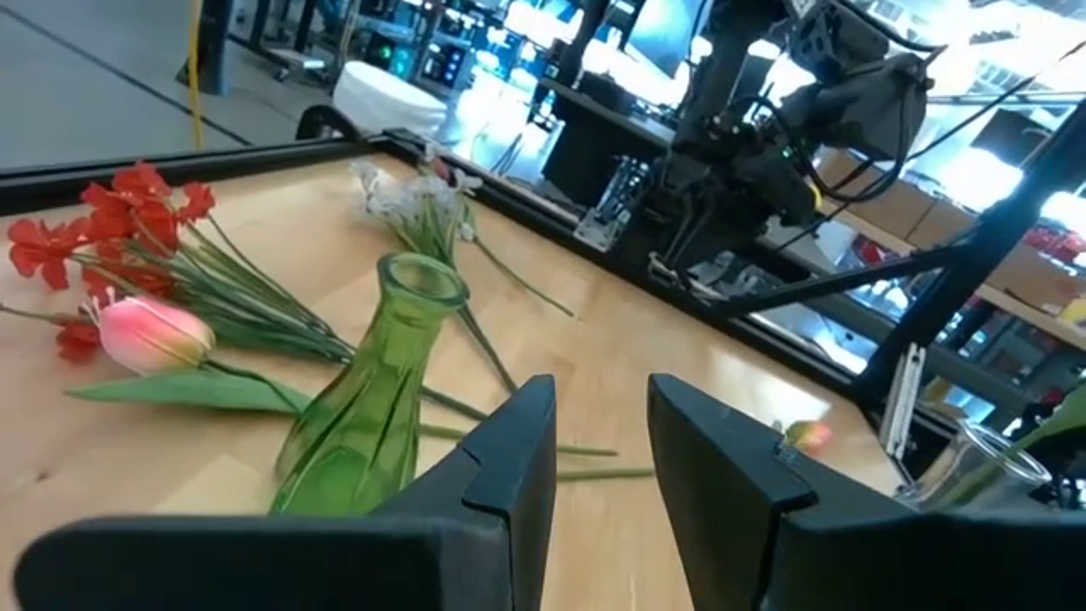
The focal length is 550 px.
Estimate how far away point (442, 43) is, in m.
4.187
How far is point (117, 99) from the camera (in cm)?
226.1
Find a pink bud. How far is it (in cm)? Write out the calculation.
Pixel: (156, 338)
Edges: (156, 301), (156, 372)
Size in the image = 372 − 301 = 71 px
Real size ≈ 3.4 cm
Depth = focal length × real size ÷ size in the image = 550 × 3.4 ÷ 71 = 26.3 cm
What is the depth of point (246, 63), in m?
3.616
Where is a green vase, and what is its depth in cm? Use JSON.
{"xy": [345, 465], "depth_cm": 22.9}
